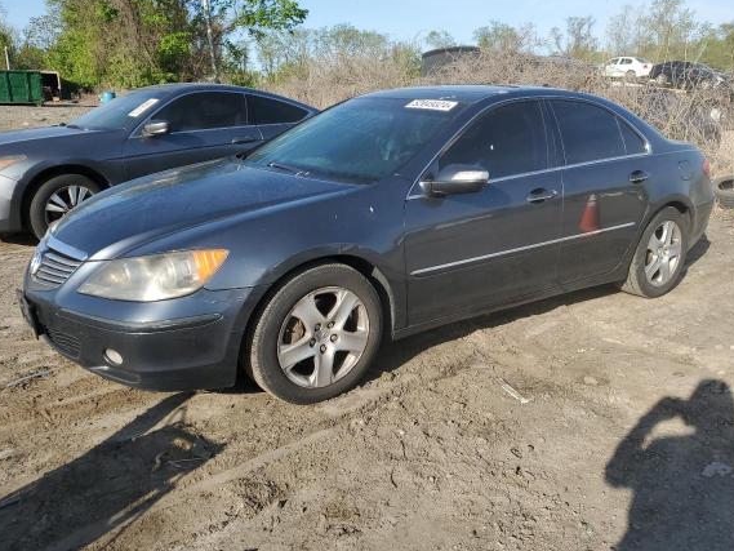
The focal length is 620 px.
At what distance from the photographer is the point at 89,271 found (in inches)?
115

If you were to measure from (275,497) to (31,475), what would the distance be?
1050mm

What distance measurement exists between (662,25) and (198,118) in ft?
38.7

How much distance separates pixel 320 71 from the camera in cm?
1930

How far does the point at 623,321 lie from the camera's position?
443 centimetres

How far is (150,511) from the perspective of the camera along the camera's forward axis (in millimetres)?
2475

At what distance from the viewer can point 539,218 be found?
3.85 metres

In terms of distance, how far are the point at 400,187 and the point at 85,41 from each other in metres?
34.3

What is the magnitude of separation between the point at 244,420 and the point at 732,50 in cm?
1172

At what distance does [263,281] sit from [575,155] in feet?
7.77

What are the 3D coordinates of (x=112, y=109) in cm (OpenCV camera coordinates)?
(-275, -180, 678)

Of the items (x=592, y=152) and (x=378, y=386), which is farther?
(x=592, y=152)

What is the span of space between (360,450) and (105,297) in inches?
53.2

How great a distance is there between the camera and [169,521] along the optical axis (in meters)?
2.43

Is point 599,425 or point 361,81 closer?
point 599,425

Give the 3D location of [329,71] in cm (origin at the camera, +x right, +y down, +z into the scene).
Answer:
(-115, -628, 1916)

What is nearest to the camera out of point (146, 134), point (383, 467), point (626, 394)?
point (383, 467)

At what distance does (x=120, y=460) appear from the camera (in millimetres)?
2785

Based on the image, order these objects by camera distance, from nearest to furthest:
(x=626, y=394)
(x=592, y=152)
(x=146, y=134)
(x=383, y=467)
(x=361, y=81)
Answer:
(x=383, y=467) → (x=626, y=394) → (x=592, y=152) → (x=146, y=134) → (x=361, y=81)

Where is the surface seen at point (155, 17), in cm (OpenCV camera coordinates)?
(-914, -1115, 2696)

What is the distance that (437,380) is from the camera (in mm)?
3536

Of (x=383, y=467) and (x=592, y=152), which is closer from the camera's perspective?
(x=383, y=467)

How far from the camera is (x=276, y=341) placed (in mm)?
3020
